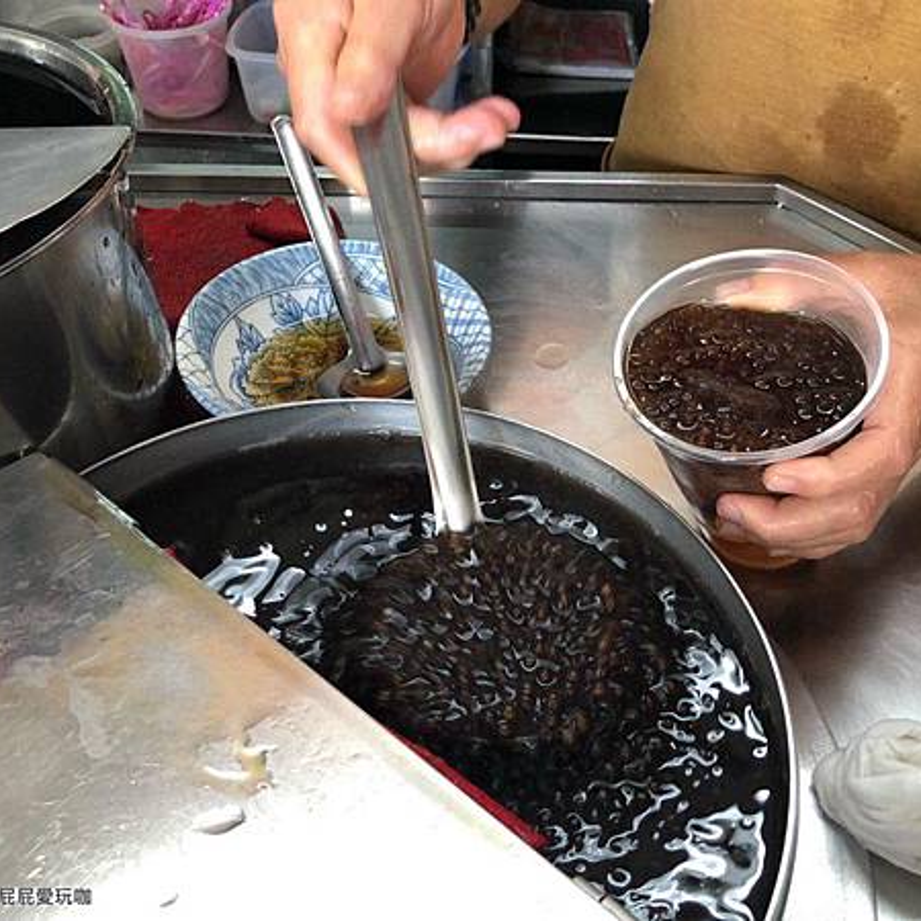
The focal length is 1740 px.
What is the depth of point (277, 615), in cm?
60.5
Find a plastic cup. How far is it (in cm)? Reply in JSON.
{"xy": [766, 295], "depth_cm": 66.3}
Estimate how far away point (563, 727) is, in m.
0.56
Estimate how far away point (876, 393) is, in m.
0.63
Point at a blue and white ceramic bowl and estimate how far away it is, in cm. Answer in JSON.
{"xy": [295, 301], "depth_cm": 75.4}
